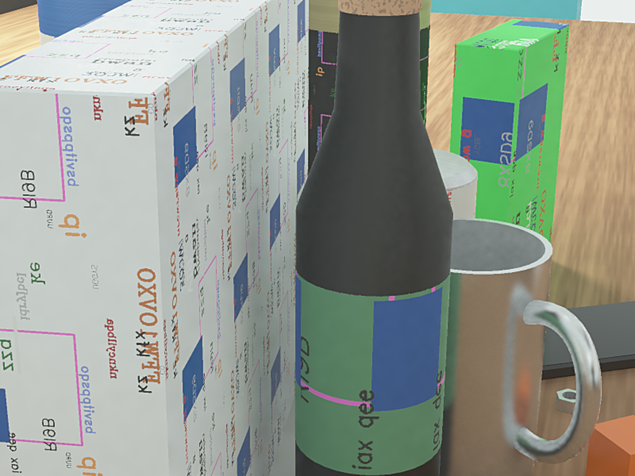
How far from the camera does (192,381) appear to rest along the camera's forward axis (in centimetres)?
34.5

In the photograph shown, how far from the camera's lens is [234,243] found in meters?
0.398

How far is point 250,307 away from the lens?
17.18 inches

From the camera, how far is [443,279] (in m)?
0.422

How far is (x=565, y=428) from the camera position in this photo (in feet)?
1.809

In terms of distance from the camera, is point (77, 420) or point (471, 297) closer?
point (77, 420)

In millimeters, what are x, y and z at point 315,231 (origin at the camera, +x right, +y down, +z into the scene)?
(-1, -2, 410)

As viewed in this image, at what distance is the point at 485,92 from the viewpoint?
2.117ft

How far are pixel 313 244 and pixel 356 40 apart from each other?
7.6cm

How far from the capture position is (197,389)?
352mm

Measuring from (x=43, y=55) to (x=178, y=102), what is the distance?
0.162 ft

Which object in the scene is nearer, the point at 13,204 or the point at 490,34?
the point at 13,204

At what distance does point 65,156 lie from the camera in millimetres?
293

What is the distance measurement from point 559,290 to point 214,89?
414mm

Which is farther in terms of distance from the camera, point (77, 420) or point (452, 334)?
point (452, 334)

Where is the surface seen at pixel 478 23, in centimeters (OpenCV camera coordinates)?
(24.1, -32.2, 168.4)

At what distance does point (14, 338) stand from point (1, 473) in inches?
1.77
